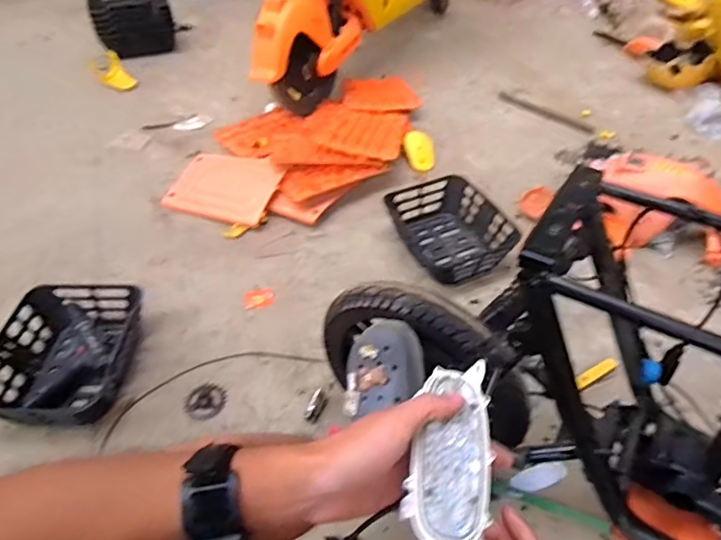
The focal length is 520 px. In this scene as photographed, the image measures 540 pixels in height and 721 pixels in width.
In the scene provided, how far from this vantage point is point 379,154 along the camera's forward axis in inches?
62.26

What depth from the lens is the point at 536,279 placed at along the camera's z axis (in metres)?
0.504

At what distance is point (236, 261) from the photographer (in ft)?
4.587

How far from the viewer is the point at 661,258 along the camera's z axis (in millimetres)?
1388

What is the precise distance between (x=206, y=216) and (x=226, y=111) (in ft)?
2.156

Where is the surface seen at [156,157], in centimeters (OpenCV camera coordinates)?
(-66.1, -36.7, 170.5)

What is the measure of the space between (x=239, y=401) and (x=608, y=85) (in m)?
1.907

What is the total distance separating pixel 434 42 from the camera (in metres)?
2.469

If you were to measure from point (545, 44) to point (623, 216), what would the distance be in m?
1.469

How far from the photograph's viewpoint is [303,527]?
21.39 inches

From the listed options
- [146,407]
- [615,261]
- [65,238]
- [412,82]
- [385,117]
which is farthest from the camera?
[412,82]

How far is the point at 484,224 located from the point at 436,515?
1158 millimetres

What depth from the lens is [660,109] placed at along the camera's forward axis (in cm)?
192.5

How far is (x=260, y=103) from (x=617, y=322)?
1.689m

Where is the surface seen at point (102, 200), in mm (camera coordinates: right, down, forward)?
(-747, -201, 1526)

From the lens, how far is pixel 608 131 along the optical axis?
1.812 m

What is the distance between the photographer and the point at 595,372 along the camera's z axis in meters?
1.109

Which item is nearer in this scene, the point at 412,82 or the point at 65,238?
the point at 65,238

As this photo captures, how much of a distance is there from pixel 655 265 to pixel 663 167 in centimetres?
26.6

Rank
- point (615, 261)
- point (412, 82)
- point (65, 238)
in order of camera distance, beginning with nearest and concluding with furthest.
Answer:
point (615, 261) → point (65, 238) → point (412, 82)

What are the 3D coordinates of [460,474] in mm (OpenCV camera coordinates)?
(69, 140, 349)

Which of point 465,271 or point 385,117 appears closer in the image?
point 465,271

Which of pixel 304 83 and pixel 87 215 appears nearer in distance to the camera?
pixel 87 215
